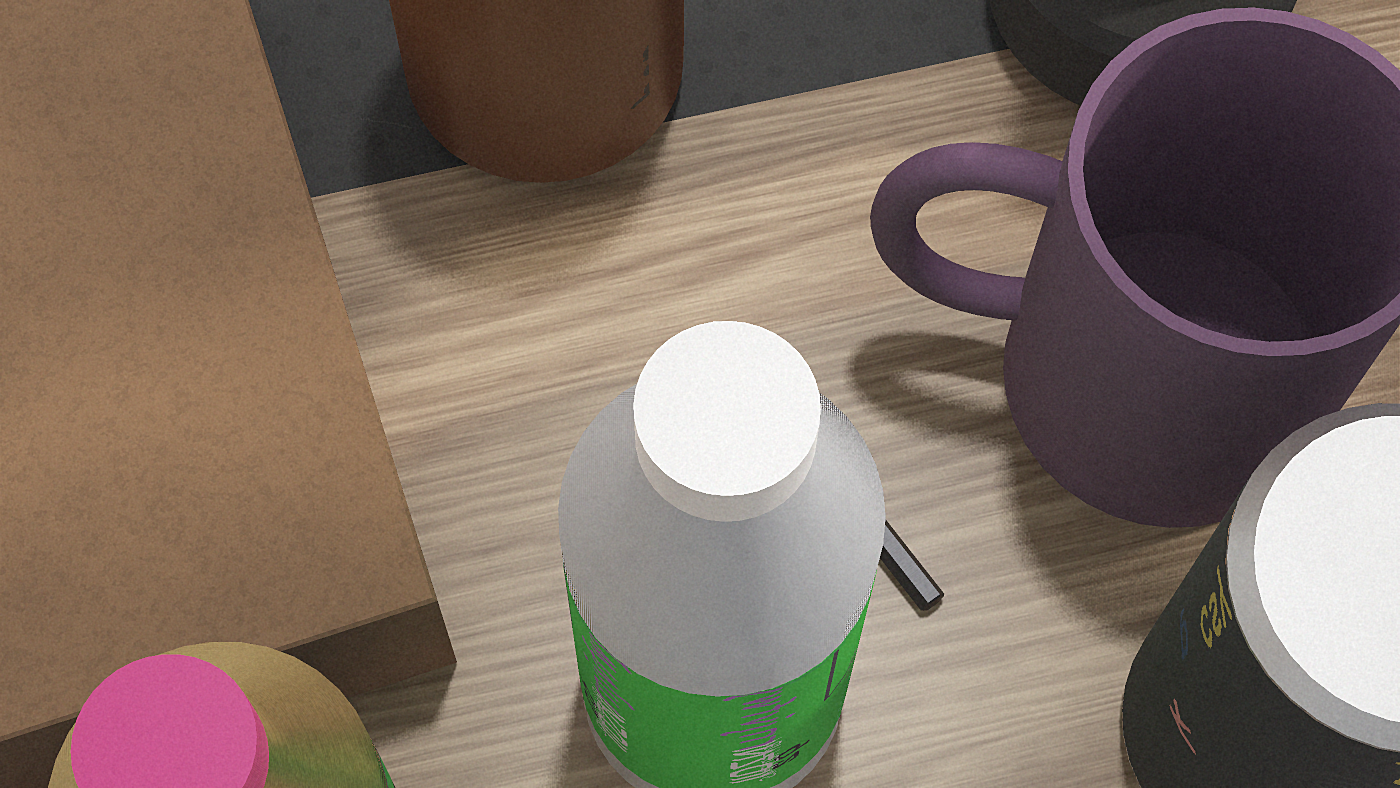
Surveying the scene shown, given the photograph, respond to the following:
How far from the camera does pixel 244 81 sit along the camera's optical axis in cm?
55.7

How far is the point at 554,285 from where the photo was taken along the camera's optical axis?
1.949ft

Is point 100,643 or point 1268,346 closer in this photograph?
point 1268,346

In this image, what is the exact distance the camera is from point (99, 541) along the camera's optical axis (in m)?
0.517

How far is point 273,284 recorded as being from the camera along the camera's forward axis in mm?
539

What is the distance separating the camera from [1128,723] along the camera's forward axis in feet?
1.784

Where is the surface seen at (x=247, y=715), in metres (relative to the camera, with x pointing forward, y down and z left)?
(0.402, 0.052, 0.074)

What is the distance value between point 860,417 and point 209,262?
0.507ft

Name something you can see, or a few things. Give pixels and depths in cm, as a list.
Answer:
- bottle [719, 563]: 41.6 cm

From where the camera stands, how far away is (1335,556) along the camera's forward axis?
0.443 metres

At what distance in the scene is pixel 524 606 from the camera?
0.565m

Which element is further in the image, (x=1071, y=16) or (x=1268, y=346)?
(x=1071, y=16)

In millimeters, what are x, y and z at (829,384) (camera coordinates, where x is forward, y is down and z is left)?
(585, -2, -31)

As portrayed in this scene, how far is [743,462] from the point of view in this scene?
393 millimetres

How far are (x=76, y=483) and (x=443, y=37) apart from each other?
12.4 centimetres

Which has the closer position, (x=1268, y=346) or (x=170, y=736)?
(x=170, y=736)

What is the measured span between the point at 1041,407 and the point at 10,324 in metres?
0.227

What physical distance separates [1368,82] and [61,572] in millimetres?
287
